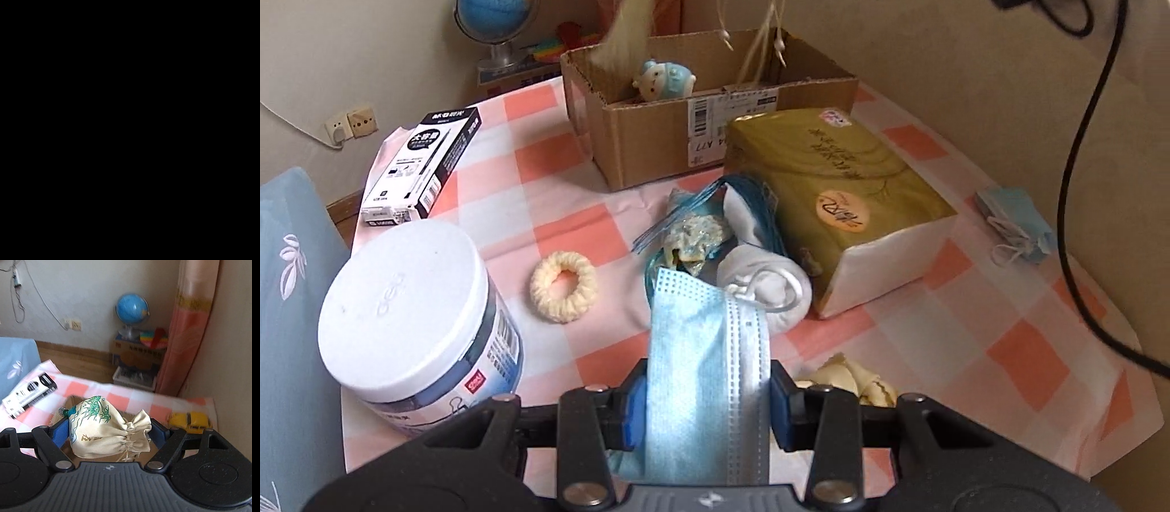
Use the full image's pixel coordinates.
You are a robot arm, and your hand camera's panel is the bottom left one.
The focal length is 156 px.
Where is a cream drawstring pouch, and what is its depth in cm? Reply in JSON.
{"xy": [107, 426], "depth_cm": 11.5}
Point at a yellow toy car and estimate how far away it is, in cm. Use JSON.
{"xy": [190, 421], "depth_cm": 30.3}
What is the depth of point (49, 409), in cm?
36.7
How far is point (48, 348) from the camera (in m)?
1.505
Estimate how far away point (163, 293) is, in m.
0.850
